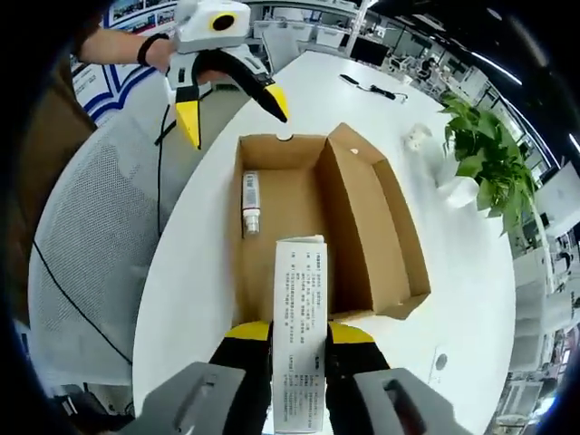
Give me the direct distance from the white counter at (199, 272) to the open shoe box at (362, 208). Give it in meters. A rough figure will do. Approximately 0.27 m.
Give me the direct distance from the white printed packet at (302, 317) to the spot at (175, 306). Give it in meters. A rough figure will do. Approximately 0.26 m.
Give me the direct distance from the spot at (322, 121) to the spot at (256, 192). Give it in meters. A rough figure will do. Approximately 0.32 m.
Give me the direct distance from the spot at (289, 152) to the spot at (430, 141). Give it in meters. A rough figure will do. Approximately 0.63 m.
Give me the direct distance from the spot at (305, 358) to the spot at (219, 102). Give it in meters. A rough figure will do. Approximately 2.31 m.
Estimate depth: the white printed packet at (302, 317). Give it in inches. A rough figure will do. 3 in or so.
